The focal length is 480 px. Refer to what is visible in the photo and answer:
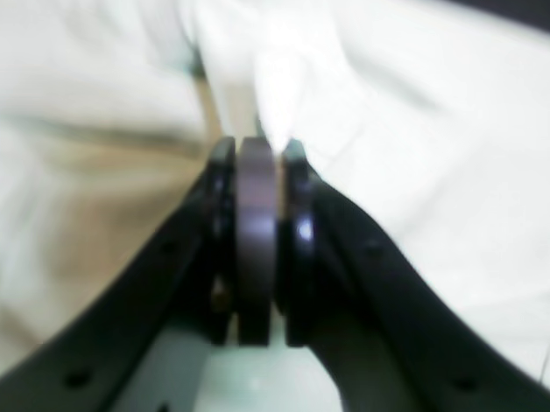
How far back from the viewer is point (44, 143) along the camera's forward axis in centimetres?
16.8

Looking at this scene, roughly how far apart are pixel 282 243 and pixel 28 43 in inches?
4.87

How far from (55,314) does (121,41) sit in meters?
0.104

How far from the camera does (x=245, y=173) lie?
3.73 inches

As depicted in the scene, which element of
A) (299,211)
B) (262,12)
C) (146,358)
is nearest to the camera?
(146,358)

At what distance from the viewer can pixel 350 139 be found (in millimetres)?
159

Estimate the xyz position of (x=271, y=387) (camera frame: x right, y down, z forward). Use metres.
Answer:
(-0.002, 0.072, 0.189)

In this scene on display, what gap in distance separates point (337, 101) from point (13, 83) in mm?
109

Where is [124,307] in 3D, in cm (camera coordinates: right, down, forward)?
(-2.2, 1.5, 7.1)

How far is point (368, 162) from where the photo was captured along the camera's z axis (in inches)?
6.33

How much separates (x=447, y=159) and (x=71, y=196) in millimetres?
133

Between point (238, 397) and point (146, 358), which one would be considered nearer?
point (146, 358)

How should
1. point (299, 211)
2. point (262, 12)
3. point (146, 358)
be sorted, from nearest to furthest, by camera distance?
point (146, 358), point (299, 211), point (262, 12)

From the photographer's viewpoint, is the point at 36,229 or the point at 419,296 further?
the point at 36,229

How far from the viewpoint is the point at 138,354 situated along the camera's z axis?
62 mm

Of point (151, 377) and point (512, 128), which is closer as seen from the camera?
point (151, 377)

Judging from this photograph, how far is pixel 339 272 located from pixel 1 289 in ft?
0.507

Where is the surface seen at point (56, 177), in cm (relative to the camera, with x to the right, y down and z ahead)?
(-7.7, -1.0, 16.9)

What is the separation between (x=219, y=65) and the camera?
154 millimetres

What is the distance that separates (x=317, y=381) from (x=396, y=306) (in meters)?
0.129

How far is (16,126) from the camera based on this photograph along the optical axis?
0.167 meters

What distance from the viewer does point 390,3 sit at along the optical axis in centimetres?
16.8

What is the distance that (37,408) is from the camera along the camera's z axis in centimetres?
5.2
